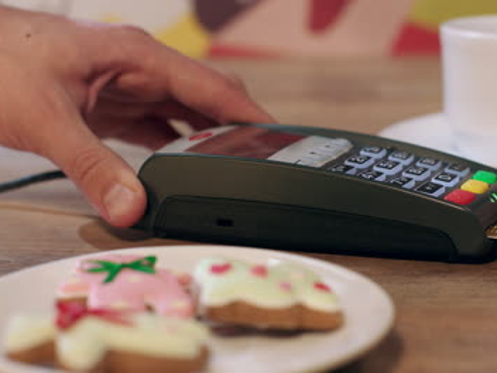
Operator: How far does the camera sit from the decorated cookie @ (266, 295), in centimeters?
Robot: Maybe 50.1 centimetres.
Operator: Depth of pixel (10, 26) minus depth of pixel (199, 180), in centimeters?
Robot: Pixel (10, 26) is 9.9 centimetres farther back.
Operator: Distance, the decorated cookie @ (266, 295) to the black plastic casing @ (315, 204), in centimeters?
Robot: 12.6 centimetres or so.
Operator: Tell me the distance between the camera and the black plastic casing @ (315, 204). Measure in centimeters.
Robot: Looks like 62.1 centimetres.
